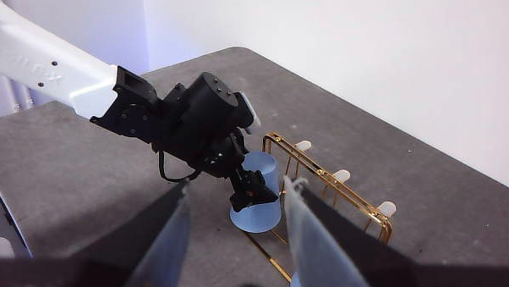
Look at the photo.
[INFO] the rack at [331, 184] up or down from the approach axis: Down
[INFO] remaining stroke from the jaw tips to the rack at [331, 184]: 13 inches
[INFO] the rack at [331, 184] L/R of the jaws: Right
